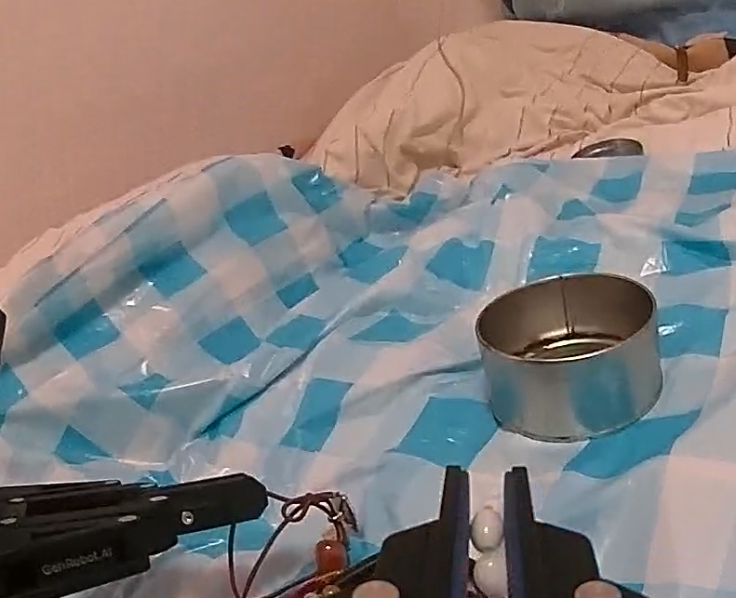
Q: Distance between pixel <276, 375> and pixel <303, 459> please
Answer in cm.
A: 11.3 cm
Q: Which is nearest the camera out of pixel <635, 302> and pixel <539, 57>?
A: pixel <635, 302>
Q: How far is pixel <291, 161> located from pixel <635, 302>? Answer in cm.
A: 47.5 cm
Q: Guess how far pixel <276, 375> is from the lens. Answer in cm.
A: 45.6 cm
Q: Pixel <303, 459> — depth? Answer in cm.
A: 35.6 cm
Q: How far off is pixel <334, 21> from whoever took this picture? Answer in cm.
A: 119.8 cm
Q: What is the depth value of pixel <579, 256>? Answer in cm.
A: 44.6 cm
Q: Give me the range from the camera to pixel <291, 161>. Answer in cm.
A: 66.9 cm
